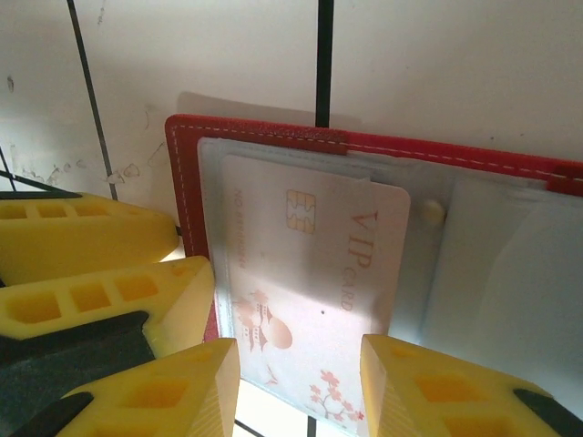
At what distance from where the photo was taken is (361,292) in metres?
0.096

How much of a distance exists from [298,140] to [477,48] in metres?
0.044

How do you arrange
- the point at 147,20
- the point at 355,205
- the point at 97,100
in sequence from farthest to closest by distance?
the point at 97,100, the point at 147,20, the point at 355,205

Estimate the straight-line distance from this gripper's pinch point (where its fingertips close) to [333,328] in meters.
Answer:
0.016

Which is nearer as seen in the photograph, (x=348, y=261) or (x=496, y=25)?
(x=496, y=25)

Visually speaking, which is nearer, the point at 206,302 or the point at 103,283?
the point at 103,283

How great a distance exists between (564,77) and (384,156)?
36 millimetres

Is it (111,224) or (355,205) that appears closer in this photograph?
(355,205)

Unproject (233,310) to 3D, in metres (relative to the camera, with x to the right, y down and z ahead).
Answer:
(-0.020, 0.031, 0.127)

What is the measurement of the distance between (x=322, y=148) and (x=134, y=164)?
8.6 cm

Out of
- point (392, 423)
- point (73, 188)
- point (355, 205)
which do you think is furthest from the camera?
point (73, 188)

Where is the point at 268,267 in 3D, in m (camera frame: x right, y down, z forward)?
(-0.007, 0.014, 0.110)

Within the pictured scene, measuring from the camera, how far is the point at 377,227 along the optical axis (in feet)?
0.288

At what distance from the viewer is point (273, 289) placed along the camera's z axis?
112 mm

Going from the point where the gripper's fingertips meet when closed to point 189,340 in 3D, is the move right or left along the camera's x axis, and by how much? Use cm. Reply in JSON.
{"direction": "left", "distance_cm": 3.2}

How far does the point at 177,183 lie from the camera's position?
11.8cm

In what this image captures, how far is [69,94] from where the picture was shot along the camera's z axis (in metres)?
0.146

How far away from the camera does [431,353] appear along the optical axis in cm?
7.6

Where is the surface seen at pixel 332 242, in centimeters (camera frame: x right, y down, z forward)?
(1.1, 0.5, 9.5)

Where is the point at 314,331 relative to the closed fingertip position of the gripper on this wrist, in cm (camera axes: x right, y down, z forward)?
(0.5, -0.1, 1.6)

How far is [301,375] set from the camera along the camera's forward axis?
0.121 m

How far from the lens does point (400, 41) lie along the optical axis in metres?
0.076

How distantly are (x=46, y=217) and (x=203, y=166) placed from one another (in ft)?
0.204

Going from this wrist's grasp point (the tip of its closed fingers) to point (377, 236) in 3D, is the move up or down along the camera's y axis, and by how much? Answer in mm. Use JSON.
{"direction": "up", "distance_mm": 31}

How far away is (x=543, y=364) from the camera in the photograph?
81 millimetres

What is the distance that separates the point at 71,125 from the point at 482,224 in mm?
161

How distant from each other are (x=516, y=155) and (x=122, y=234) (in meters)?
0.122
